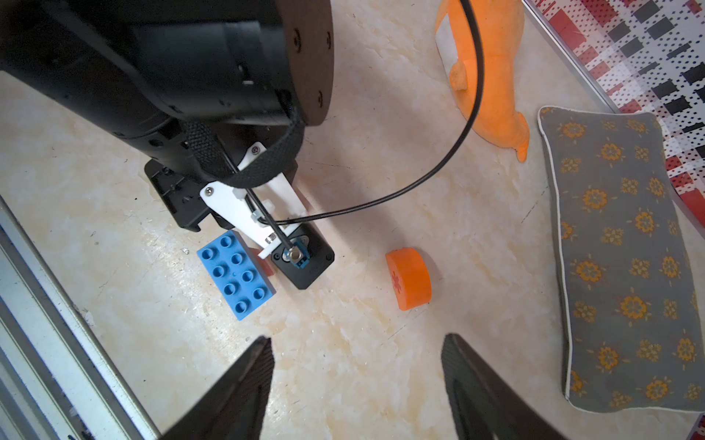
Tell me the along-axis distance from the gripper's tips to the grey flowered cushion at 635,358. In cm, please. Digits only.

12.4

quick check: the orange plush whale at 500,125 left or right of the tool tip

right

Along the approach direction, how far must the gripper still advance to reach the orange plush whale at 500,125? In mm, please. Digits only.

269

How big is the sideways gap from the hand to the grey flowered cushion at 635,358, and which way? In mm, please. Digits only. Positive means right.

318

